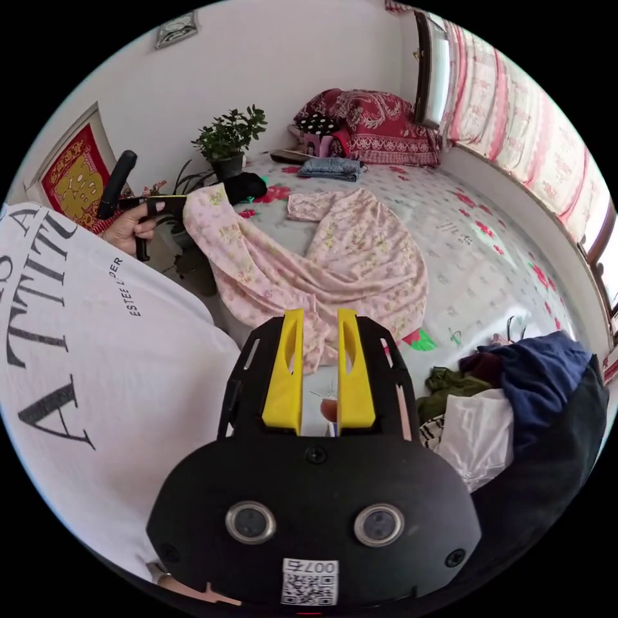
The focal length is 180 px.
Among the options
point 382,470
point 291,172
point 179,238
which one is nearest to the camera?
point 382,470

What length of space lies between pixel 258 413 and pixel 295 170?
1298mm

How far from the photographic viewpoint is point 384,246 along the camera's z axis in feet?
1.826

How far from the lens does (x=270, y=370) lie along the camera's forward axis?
77 millimetres

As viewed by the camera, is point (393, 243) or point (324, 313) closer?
point (324, 313)

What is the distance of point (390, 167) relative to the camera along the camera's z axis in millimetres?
1036

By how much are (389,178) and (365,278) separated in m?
0.948

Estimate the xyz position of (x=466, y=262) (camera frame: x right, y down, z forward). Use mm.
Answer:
(625, -205, 538)

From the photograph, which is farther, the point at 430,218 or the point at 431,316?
the point at 430,218

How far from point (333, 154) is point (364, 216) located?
2.586 feet

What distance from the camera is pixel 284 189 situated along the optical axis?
0.786 meters

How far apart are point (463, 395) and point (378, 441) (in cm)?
33.6

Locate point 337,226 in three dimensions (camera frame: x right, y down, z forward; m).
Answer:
(0.103, -0.326, 0.618)

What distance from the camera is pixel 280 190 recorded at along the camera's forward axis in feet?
2.560

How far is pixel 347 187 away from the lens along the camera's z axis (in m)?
0.801

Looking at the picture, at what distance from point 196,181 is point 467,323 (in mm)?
1776

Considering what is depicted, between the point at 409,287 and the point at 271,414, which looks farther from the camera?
the point at 409,287

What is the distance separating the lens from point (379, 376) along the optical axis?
72mm

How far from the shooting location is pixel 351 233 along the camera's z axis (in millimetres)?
593

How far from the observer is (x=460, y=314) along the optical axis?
429mm

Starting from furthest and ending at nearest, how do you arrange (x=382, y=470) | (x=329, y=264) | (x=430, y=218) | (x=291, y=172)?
1. (x=291, y=172)
2. (x=430, y=218)
3. (x=329, y=264)
4. (x=382, y=470)

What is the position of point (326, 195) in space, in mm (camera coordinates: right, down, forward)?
(83, -563, 744)

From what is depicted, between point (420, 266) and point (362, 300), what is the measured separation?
27.1cm
